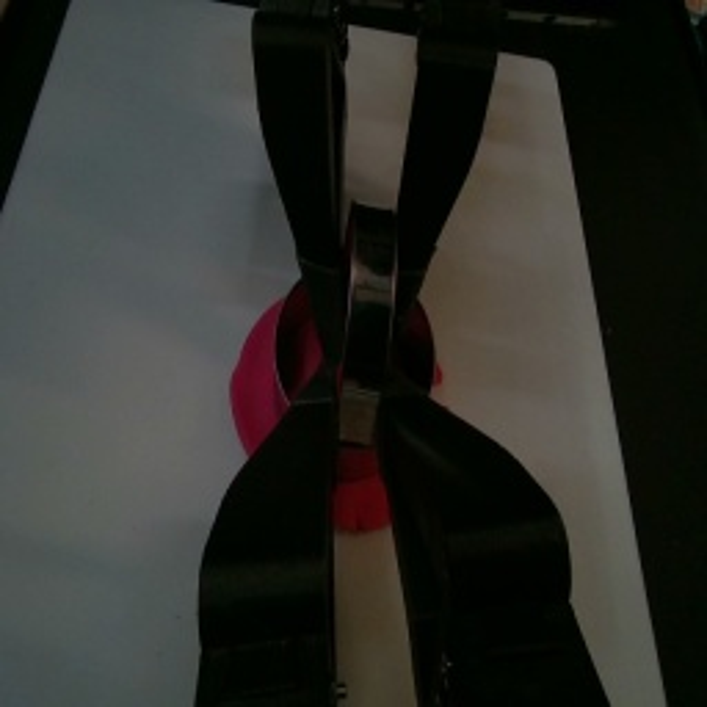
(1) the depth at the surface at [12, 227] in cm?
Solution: 13.4 cm or so.
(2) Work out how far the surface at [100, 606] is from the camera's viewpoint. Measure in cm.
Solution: Somewhere near 11.9 cm.
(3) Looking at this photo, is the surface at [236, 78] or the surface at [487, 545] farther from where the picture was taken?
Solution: It's the surface at [236, 78].
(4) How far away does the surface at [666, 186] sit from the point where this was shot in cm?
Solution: Its depth is about 18.1 cm.
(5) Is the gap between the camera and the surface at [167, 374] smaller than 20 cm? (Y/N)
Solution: Y
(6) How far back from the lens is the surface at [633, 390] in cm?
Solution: Close to 16.0 cm.
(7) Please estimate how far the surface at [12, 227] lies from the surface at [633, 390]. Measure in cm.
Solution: That's roughly 21.7 cm.
